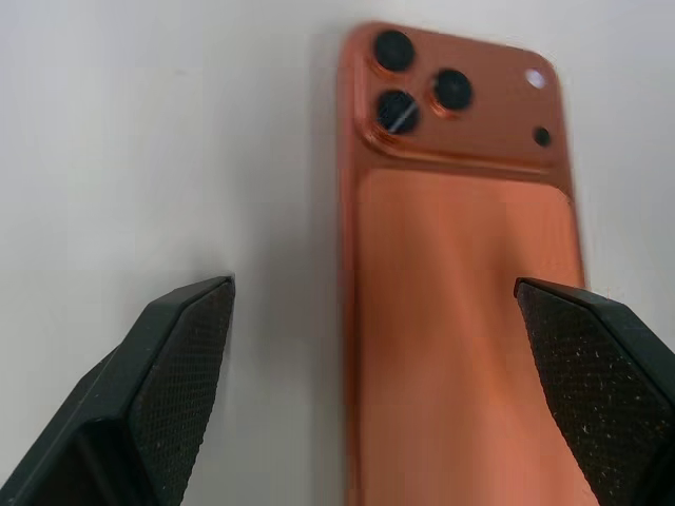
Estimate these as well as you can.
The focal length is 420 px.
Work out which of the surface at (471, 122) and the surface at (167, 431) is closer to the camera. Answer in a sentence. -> Between the surface at (471, 122) and the surface at (167, 431), the one more in the foreground is the surface at (167, 431).
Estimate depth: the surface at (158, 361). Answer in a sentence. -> The camera is separated from the surface at (158, 361) by 6.2 centimetres.
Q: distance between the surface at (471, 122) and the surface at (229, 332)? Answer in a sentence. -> Measured in 3D, the distance from the surface at (471, 122) to the surface at (229, 332) is 8.8 centimetres.
